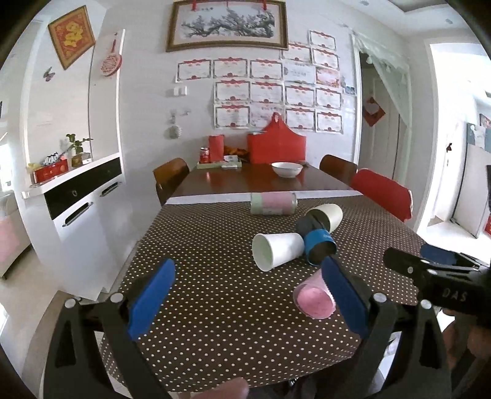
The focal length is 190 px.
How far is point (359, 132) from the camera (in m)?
1.480
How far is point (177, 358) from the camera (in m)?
0.181
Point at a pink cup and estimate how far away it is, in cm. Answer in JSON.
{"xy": [312, 297], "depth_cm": 25.2}
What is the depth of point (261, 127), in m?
1.405
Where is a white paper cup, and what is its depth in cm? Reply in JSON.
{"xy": [272, 249], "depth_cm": 32.3}
